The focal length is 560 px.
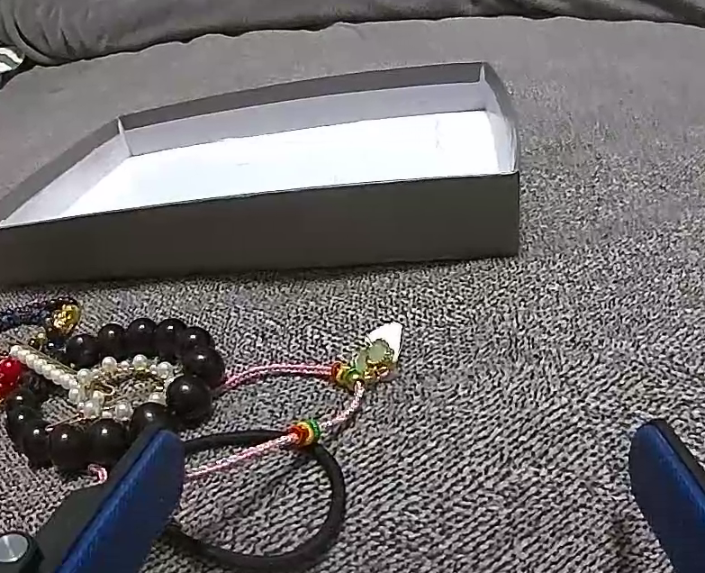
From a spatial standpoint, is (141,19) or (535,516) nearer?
(535,516)

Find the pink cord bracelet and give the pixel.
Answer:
(283, 377)

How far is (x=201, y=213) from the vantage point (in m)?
0.222

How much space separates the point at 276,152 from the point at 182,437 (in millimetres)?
242

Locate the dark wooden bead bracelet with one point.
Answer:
(112,386)

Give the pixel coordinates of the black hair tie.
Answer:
(265,498)

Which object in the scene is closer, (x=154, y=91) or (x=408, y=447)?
(x=408, y=447)

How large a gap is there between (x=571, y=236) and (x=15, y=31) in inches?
47.98

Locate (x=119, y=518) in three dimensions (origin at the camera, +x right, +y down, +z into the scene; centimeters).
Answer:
(-4.1, 3.9, 8.3)

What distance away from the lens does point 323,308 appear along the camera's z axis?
204 mm

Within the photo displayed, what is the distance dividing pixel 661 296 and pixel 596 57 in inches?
15.76

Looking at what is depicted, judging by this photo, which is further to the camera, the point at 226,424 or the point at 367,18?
the point at 367,18

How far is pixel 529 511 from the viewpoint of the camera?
0.122m

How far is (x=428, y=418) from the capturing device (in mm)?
150

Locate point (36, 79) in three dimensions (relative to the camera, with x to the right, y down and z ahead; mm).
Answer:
(-601, -380, 868)

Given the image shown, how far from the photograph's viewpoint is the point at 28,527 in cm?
13.5

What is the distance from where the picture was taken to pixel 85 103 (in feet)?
2.051

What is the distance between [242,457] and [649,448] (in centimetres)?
9.3

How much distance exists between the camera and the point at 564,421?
0.139 metres

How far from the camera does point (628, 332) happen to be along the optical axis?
6.42 inches
